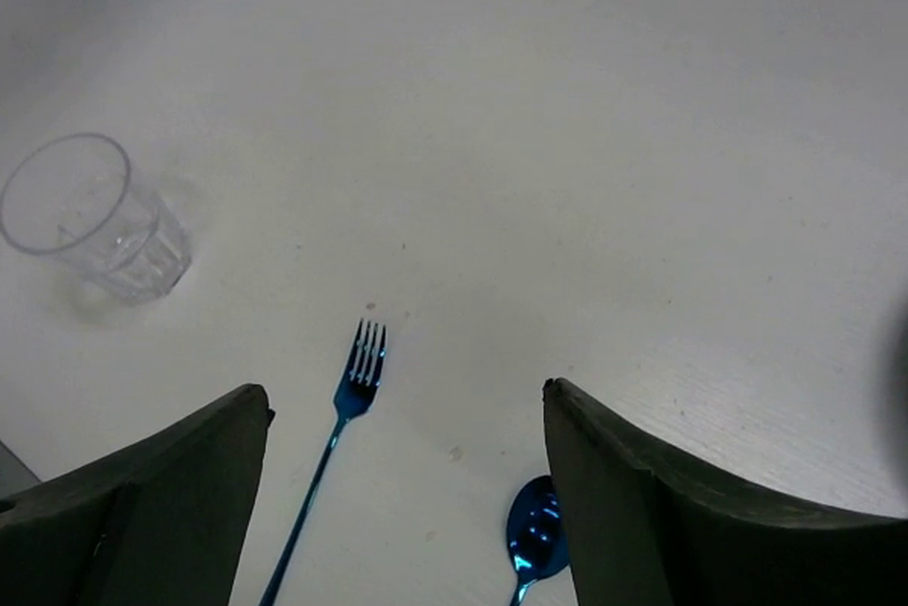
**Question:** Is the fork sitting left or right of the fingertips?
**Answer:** Relative to my fingers, the fork is on my left.

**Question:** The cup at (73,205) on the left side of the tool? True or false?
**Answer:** True

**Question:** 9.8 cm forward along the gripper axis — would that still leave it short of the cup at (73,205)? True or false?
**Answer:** True

